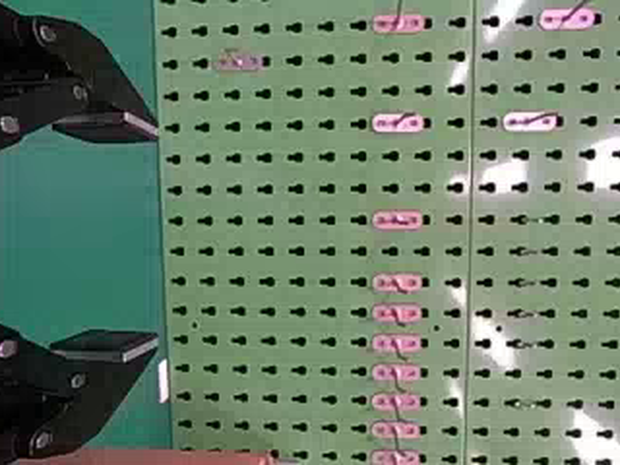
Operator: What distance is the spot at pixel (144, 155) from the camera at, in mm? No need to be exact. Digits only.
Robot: 613
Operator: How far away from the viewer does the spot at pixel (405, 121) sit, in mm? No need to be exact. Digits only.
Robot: 568
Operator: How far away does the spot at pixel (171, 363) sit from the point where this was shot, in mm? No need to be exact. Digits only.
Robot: 637
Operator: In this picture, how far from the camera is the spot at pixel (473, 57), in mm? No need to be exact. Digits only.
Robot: 550
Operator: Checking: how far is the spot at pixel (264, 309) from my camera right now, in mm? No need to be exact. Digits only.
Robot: 636
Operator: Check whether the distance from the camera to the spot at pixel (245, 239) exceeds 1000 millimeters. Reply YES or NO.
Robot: NO.
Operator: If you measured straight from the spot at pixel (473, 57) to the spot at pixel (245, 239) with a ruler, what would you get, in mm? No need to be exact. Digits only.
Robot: 403
